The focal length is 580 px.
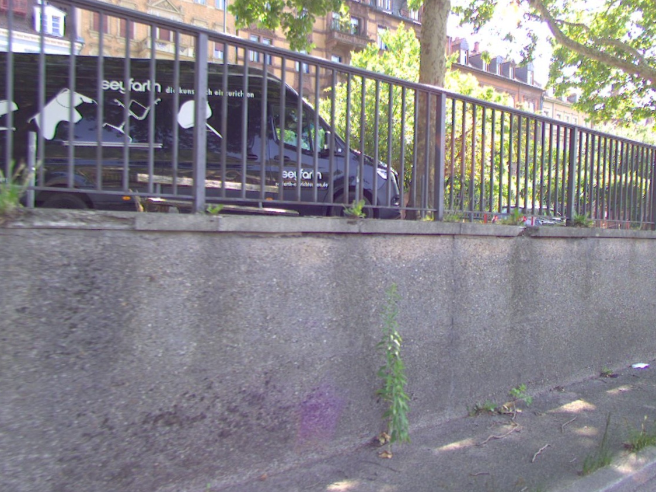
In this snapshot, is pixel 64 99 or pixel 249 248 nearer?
pixel 249 248

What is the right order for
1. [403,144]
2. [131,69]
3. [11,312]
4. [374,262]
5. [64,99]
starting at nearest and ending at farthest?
[11,312] < [131,69] < [374,262] < [403,144] < [64,99]

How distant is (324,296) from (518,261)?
2.07 metres

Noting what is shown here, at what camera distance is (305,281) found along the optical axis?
352cm

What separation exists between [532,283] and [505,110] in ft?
4.80

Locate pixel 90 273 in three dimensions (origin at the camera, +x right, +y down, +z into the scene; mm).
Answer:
(-1098, 122, 2737)

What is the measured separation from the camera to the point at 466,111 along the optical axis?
4.62m

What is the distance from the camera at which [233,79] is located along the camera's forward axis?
10.9 ft

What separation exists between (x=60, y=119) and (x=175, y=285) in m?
6.71

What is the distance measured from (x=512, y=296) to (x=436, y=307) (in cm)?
97

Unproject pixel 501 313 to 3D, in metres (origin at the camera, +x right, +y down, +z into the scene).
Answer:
(1.42, 0.53, 4.70)

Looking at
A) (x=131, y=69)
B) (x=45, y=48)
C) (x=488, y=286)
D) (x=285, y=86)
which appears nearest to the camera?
(x=45, y=48)

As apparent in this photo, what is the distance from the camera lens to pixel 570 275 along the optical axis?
539cm

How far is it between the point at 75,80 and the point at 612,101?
87.1ft

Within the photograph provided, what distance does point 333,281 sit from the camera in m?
3.64

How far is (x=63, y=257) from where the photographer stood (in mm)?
2683

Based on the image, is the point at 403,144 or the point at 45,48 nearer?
the point at 45,48

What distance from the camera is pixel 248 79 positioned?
340 centimetres

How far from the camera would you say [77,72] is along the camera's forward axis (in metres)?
2.82

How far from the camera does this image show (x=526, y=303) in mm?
4943

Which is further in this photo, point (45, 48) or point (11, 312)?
point (45, 48)

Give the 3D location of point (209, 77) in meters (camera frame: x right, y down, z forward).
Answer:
(-0.65, -0.89, 3.21)

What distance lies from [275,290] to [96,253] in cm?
103
